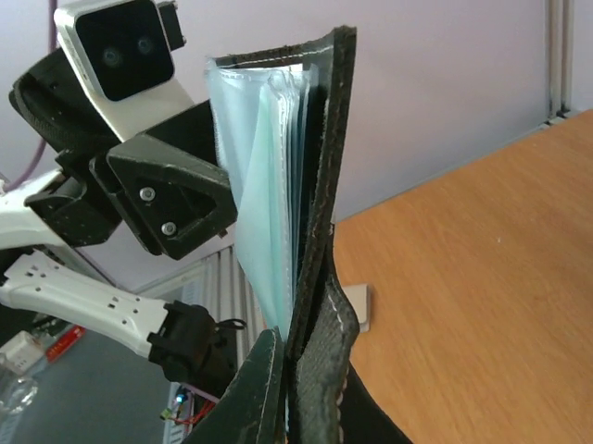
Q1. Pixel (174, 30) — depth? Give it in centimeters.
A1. 19.4 centimeters or so.

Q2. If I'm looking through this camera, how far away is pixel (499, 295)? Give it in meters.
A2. Estimated at 0.475 meters.

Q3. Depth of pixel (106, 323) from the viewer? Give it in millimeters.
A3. That's 449 millimeters.

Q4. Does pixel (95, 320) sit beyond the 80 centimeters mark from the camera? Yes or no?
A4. No.

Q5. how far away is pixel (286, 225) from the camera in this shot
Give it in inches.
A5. 2.9 inches from the camera.

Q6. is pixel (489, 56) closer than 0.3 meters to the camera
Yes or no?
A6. No.

